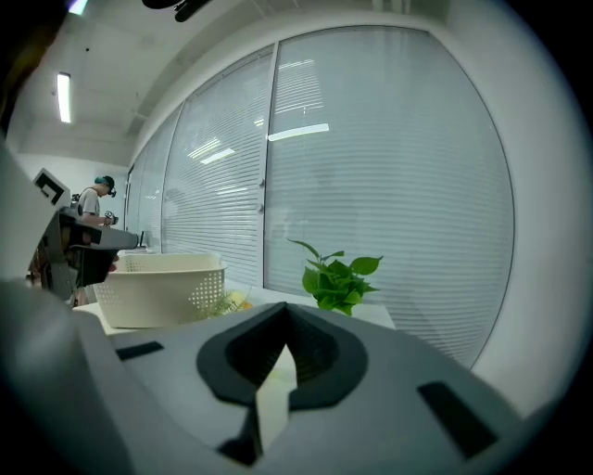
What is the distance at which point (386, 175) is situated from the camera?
0.390 m

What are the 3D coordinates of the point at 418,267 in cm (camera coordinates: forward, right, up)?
(35.8, 40.4, -10.5)

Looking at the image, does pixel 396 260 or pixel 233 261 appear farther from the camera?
pixel 233 261

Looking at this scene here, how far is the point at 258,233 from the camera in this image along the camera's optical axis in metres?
0.555

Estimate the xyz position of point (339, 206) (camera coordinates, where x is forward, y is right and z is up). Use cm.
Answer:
(45.3, 15.6, 9.7)

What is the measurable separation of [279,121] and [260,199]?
14.50 inches

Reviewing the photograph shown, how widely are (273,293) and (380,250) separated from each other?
1.316ft

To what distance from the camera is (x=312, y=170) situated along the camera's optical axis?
1.581 feet

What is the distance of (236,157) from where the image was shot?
1.976ft

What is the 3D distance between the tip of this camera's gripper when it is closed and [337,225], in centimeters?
39.3

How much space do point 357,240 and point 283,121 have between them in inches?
22.81

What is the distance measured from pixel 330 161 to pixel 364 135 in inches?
6.35

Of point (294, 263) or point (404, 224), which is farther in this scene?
point (294, 263)

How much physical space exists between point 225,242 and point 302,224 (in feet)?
1.285

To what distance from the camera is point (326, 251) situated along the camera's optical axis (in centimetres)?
47.2

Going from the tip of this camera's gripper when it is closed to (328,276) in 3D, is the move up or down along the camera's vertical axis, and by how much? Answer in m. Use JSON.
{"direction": "down", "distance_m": 0.033}

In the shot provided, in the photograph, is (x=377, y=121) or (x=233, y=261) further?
(x=233, y=261)

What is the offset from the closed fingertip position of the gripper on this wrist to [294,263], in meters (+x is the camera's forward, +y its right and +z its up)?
(0.410, 0.010, -0.054)

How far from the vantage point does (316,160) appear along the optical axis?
47.5cm

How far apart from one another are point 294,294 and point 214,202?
0.590 m

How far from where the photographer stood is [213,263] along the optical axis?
47.5 cm

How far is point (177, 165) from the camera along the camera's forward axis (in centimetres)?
83.6

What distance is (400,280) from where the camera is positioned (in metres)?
0.380

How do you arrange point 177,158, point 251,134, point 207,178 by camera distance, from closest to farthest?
point 251,134 → point 207,178 → point 177,158

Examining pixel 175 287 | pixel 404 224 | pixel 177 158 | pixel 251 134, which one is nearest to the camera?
pixel 175 287

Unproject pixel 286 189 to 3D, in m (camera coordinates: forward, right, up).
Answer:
(0.520, -0.025, 0.174)

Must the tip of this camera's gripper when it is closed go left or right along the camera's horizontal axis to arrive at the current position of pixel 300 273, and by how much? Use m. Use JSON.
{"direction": "right", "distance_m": 0.034}
